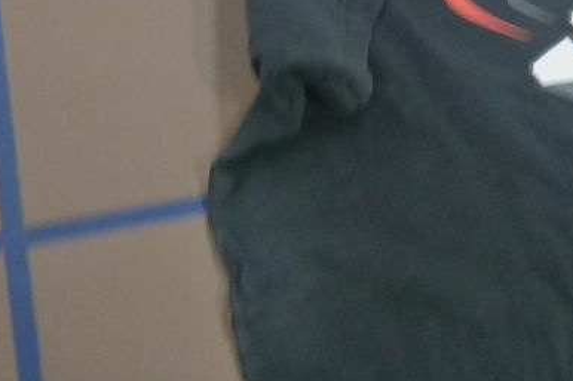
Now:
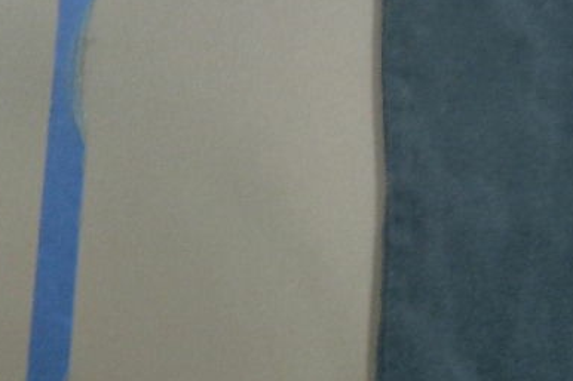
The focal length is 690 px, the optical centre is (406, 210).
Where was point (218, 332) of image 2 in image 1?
out of view
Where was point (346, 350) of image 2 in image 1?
out of view
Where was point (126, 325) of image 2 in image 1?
out of view
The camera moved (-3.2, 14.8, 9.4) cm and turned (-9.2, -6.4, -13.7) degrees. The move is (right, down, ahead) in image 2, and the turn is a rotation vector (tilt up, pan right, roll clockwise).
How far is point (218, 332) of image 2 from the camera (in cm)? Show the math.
Match in image 1: out of view, so can't triangulate
Depth: about 18.2 cm
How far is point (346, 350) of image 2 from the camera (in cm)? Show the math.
Match in image 1: out of view, so can't triangulate
Depth: about 18.6 cm
